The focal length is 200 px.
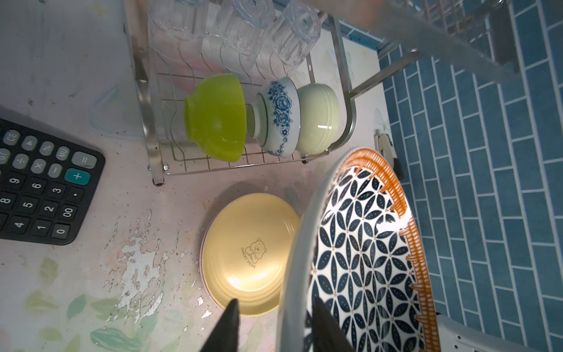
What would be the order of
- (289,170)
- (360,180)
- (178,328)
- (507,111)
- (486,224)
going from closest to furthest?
(360,180), (178,328), (289,170), (507,111), (486,224)

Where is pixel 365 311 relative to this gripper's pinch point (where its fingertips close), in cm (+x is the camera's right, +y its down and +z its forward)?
(9.3, 6.1, 10.6)

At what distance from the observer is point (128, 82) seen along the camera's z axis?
1.024ft

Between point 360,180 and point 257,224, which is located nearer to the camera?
point 360,180

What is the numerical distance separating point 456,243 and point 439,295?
0.197 m

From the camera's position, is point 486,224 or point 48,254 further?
point 486,224

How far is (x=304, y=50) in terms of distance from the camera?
357 mm

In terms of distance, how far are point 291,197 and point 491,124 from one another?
0.601m

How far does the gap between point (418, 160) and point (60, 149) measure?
0.906m

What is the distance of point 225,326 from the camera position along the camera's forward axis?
0.075 metres

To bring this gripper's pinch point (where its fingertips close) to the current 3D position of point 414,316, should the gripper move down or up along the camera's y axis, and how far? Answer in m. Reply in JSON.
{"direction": "down", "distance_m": 0.076}

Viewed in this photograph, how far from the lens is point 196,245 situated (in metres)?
0.337

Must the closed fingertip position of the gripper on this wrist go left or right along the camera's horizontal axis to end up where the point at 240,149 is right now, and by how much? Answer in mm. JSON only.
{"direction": "left", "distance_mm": 43}

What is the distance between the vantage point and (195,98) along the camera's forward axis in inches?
9.40

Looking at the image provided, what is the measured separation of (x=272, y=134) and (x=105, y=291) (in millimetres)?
309

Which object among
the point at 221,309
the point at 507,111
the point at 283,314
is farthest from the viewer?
the point at 507,111

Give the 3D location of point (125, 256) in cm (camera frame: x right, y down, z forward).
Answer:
(-21.5, 8.6, 28.7)

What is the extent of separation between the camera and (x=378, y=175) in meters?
0.205

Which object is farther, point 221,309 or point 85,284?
point 221,309

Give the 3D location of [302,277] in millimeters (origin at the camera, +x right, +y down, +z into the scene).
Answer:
(13, 35, 88)

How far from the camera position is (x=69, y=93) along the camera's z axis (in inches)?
10.83

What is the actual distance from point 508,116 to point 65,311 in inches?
38.46

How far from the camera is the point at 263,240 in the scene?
38.8 centimetres

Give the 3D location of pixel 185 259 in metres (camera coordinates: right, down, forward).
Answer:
(-0.147, 0.103, 0.326)

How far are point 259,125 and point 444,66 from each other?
692 millimetres

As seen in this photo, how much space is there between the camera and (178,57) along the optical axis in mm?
353

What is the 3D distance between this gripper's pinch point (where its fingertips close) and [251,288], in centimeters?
30.0
